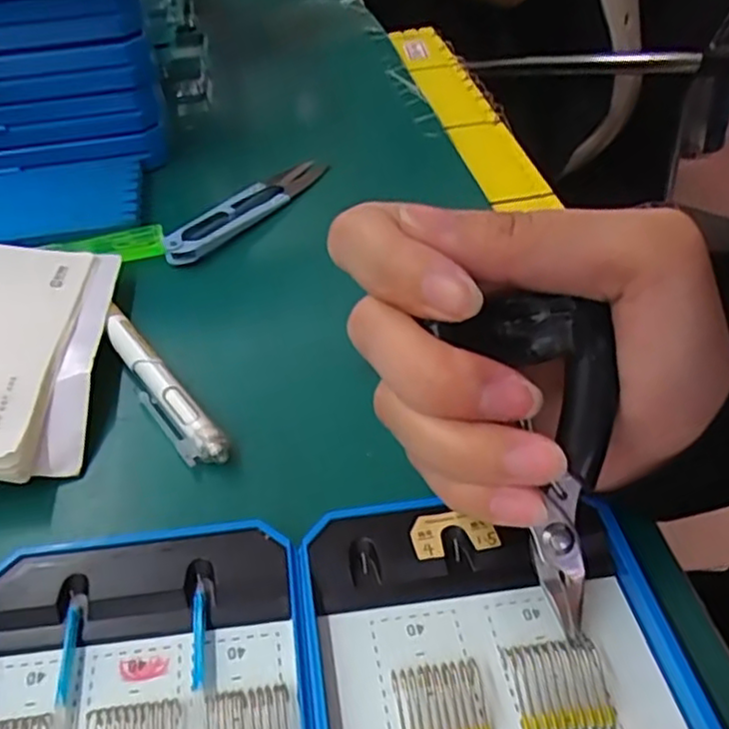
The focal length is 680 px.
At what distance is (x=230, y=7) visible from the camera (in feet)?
2.162

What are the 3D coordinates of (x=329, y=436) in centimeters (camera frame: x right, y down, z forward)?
(-1.3, 2.5, 23.4)

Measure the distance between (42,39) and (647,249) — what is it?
12.97 inches

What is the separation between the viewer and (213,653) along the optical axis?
17.1cm

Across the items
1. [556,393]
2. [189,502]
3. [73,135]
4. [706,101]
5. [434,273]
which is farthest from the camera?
[706,101]

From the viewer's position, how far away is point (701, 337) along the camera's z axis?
159 millimetres

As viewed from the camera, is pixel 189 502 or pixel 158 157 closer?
pixel 189 502

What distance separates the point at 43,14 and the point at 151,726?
0.340 meters

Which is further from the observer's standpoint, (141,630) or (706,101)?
(706,101)

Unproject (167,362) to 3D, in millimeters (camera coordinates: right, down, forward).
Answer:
(-76, -1, 256)

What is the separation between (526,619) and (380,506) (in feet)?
0.162

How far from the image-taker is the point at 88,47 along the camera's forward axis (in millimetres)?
350

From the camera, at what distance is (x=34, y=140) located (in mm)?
371

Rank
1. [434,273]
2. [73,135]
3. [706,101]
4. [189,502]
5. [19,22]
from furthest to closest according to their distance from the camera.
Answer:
[706,101] > [73,135] > [19,22] > [189,502] > [434,273]

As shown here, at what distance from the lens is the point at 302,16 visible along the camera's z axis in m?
0.647

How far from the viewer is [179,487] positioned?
0.224m

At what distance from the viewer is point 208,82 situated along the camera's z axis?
0.500 m

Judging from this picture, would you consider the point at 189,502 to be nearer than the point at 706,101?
Yes

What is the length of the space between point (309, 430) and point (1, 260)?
0.543 feet

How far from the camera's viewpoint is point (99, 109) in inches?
14.51

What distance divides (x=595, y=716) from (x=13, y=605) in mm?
150

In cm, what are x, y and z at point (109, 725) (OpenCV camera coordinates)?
(-6.1, 8.7, 15.5)

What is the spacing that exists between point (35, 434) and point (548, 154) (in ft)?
2.668
